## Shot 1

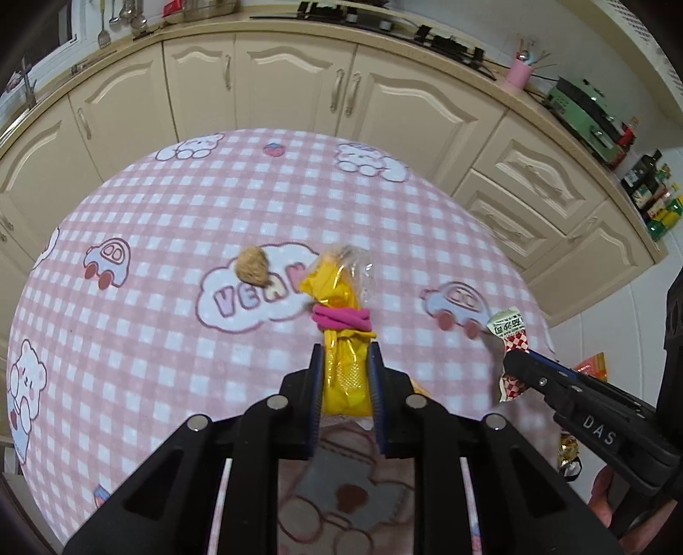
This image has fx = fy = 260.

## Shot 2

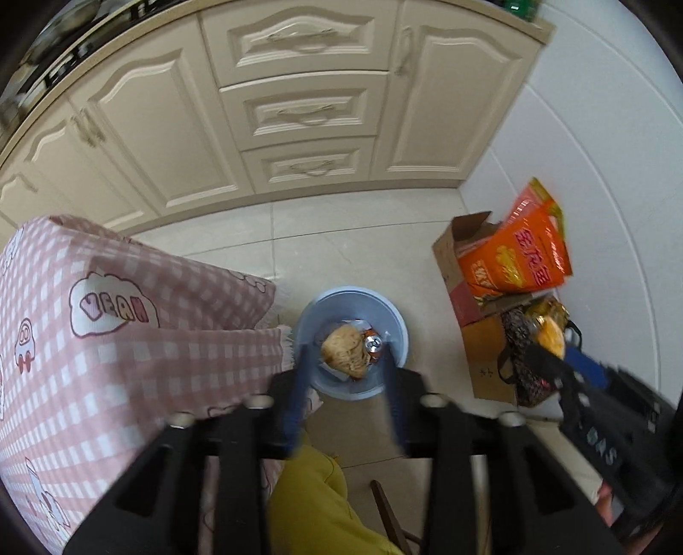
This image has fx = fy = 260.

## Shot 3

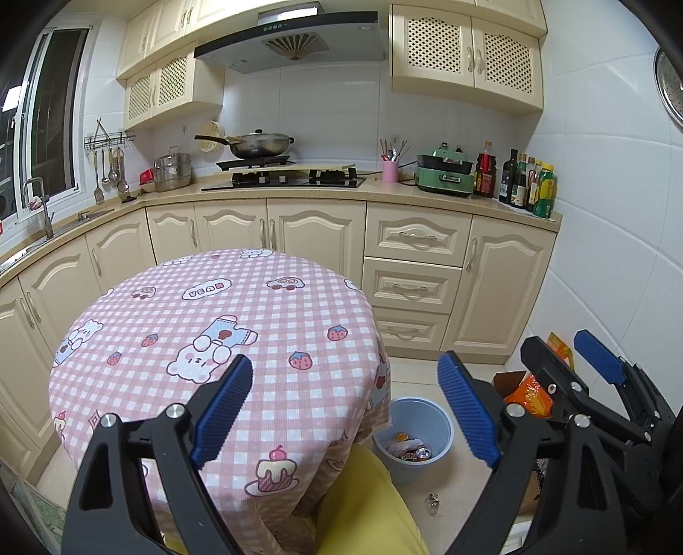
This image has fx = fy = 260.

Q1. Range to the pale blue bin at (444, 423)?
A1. Roughly 692 millimeters

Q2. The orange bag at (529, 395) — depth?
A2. Roughly 734 millimeters

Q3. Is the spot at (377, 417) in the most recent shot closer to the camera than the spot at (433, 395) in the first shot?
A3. No

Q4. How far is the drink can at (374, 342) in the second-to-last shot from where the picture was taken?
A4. Roughly 728 millimeters

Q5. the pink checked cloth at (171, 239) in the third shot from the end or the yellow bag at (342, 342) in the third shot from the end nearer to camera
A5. The yellow bag

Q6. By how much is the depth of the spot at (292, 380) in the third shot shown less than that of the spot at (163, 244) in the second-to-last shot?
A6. 611 millimeters

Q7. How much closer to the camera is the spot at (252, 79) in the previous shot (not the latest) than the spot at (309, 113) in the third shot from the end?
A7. 244 millimeters

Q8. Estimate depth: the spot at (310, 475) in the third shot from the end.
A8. Roughly 125 millimeters

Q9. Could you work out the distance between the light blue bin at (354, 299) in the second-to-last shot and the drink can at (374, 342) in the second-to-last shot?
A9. Roughly 171 millimeters

